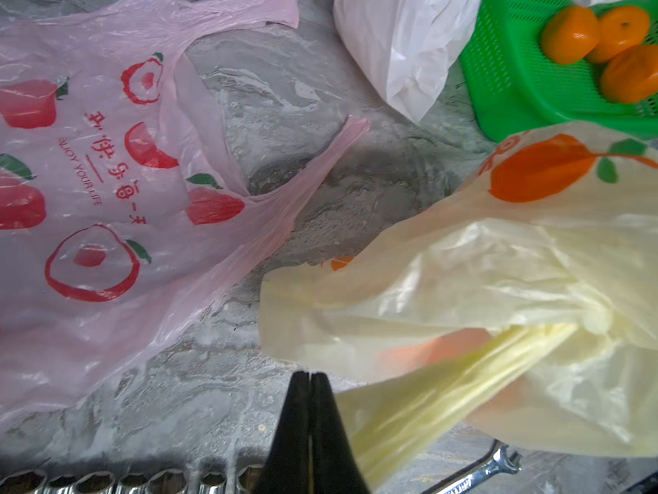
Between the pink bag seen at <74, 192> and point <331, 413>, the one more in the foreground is point <331, 413>.
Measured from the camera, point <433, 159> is 365mm away.
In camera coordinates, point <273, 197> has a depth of 292mm.
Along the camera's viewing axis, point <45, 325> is 208mm out.
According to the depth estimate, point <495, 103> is 352mm from the camera.
